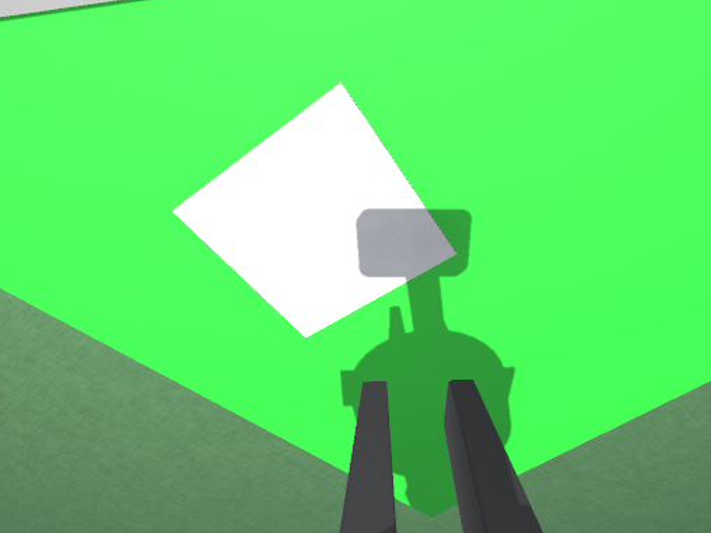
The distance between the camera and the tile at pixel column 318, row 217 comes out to 20 cm.
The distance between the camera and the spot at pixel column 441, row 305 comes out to 23 cm.
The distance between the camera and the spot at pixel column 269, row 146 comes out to 18 cm.
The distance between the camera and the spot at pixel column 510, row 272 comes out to 22 cm.
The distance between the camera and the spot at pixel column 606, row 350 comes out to 25 cm.
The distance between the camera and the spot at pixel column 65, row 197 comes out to 20 cm.
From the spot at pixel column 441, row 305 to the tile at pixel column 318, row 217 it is 8 cm.
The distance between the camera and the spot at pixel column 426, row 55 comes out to 17 cm.
